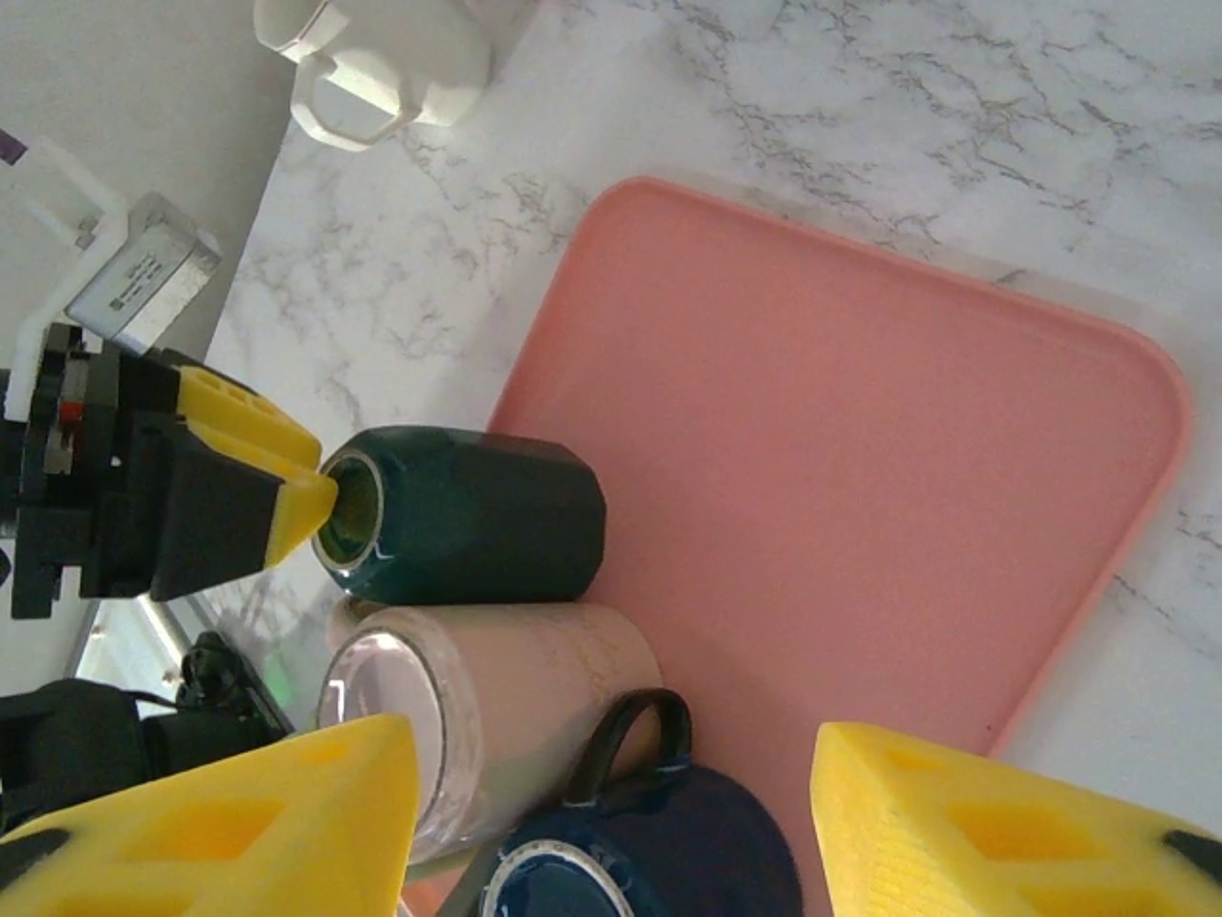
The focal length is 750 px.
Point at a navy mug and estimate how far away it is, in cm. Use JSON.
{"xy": [669, 841], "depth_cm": 24.7}
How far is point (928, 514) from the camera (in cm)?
26.6
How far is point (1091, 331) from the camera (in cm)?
23.9
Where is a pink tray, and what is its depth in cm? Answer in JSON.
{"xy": [881, 467], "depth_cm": 27.8}
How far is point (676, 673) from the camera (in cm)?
32.0
